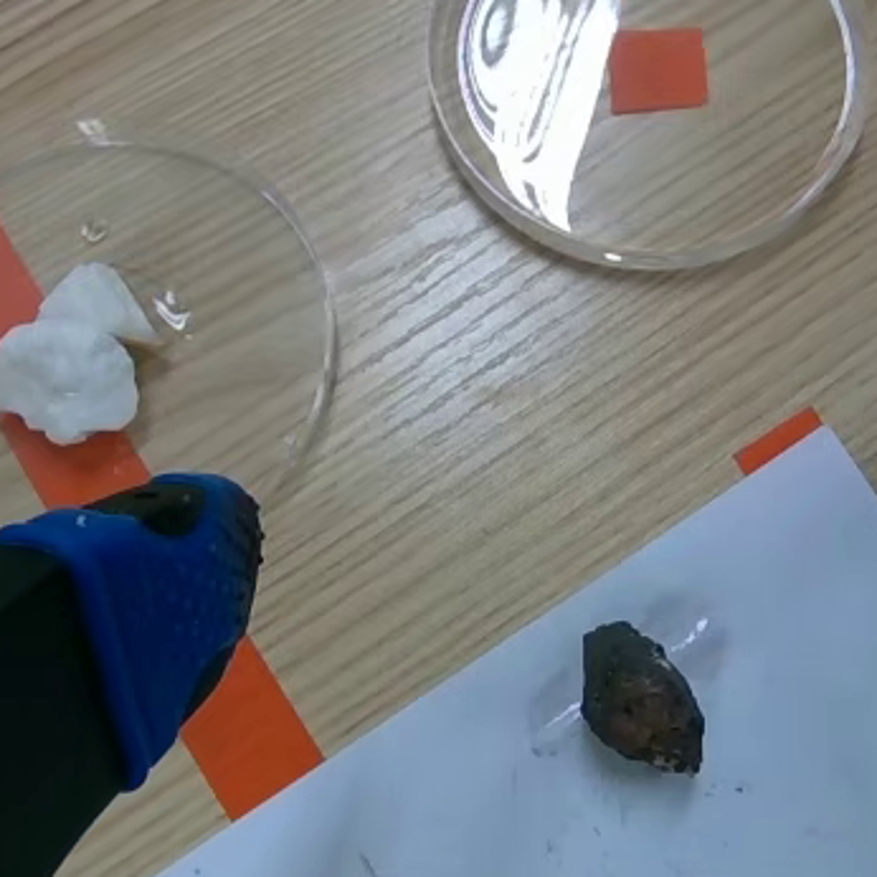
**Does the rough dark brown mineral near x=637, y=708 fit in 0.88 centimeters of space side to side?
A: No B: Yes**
A

